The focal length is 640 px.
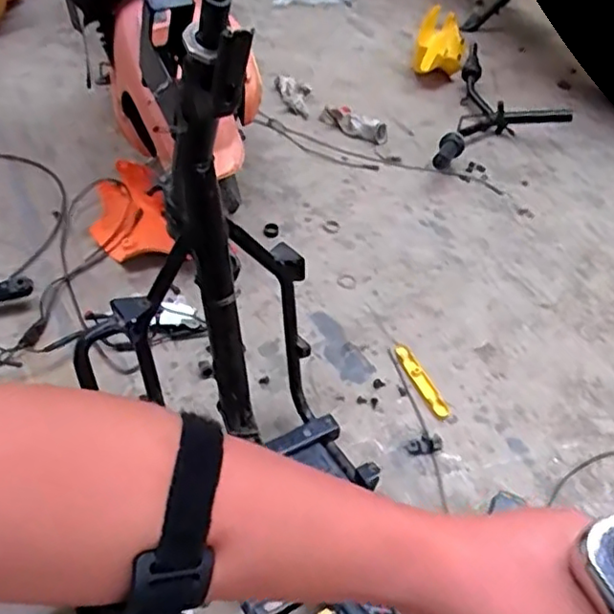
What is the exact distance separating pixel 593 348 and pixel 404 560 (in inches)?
36.95

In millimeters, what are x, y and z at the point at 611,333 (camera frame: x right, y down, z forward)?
(541, 47, 1133)

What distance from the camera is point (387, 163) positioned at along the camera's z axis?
4.826 ft

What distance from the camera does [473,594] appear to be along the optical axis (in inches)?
11.48

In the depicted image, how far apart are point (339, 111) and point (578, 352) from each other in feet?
2.632

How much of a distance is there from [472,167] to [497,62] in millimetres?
573

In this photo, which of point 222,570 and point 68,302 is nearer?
point 222,570

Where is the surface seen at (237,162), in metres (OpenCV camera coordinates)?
(-0.113, -0.236, 1.042)

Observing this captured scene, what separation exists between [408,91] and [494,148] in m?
0.294

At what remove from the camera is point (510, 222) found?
1.340 metres

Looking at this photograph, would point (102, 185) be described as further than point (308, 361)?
Yes

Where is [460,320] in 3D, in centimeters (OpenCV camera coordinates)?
(27.1, 2.5, 112.8)

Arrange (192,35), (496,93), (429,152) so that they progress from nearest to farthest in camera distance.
(192,35), (429,152), (496,93)

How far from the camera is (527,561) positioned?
0.963 feet

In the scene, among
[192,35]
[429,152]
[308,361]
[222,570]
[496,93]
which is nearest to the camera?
[222,570]

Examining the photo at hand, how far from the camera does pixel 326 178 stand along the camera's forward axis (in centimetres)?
141.0

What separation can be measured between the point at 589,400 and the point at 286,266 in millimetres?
567

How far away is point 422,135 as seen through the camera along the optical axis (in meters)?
1.556

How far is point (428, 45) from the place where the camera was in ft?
5.407

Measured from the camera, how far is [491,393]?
1.028 meters

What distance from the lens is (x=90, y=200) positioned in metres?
1.271

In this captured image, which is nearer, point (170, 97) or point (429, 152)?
point (170, 97)

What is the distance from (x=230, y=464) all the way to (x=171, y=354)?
30.52 inches
